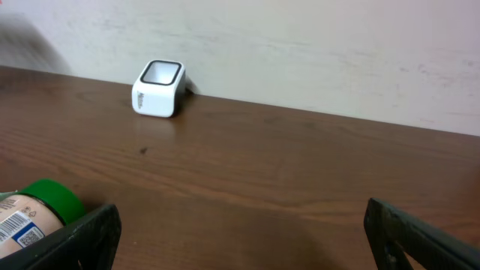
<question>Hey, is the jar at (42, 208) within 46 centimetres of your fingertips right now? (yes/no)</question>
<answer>Yes</answer>
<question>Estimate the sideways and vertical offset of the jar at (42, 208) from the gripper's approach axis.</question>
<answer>Left: 17.3 centimetres, then down: 7.8 centimetres</answer>
